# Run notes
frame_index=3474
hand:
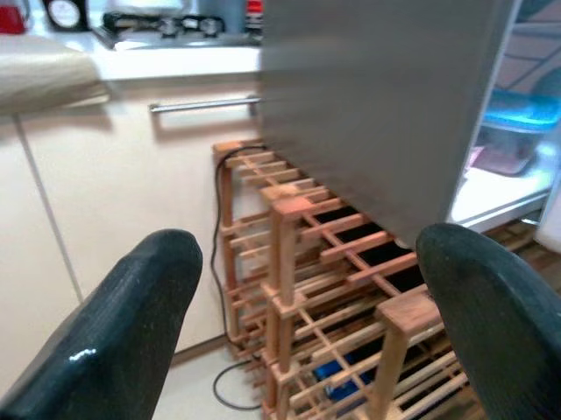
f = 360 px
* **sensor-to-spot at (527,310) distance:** 6.2cm
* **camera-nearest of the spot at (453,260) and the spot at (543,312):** the spot at (543,312)
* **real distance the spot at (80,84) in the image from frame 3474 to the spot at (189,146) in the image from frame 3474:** 19.4cm
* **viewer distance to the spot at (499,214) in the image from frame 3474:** 45.4cm
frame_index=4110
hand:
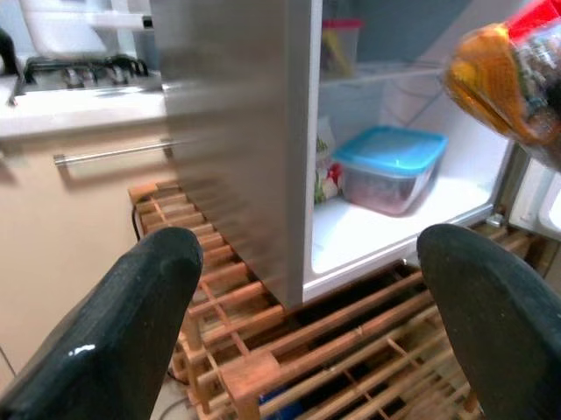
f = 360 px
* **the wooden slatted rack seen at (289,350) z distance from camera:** 37.3cm
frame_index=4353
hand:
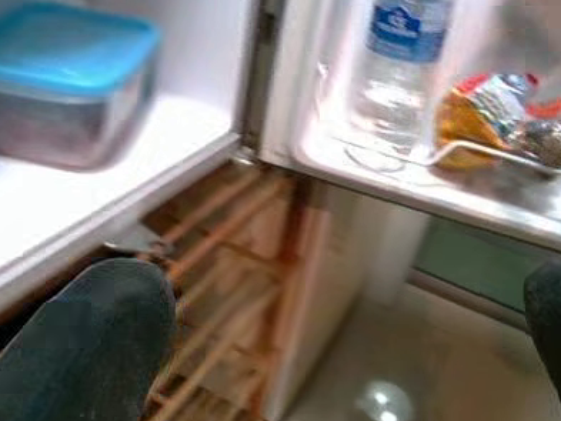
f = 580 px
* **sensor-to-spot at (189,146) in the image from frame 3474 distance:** 64.6cm
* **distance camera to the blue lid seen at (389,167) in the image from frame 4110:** 46.5cm
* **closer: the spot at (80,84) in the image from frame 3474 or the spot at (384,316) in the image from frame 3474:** the spot at (384,316) in the image from frame 3474
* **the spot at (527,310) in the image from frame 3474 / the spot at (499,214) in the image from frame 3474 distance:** 45.4cm
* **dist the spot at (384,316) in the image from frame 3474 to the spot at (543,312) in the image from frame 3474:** 28.9cm
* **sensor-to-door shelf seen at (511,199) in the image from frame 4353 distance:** 53.7cm
